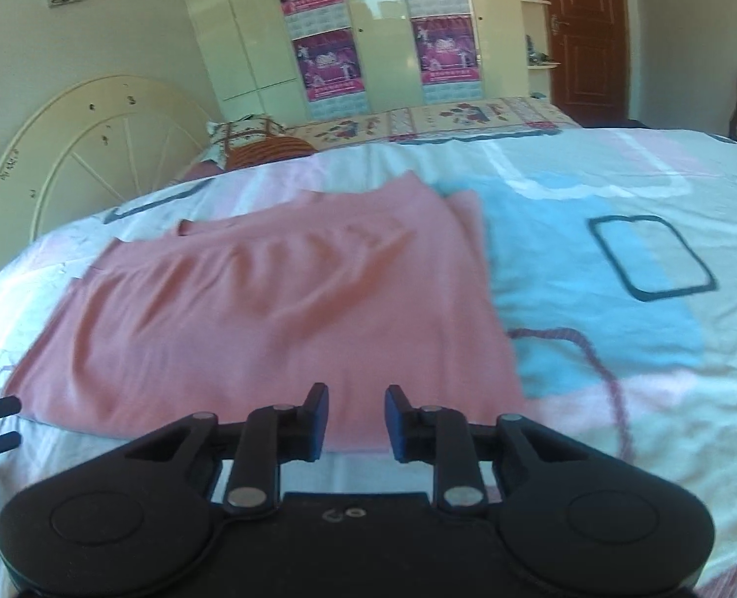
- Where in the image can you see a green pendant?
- not found
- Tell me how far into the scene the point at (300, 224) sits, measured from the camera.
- ~360 millimetres
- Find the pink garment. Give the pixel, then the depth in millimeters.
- (266, 305), 278 millimetres
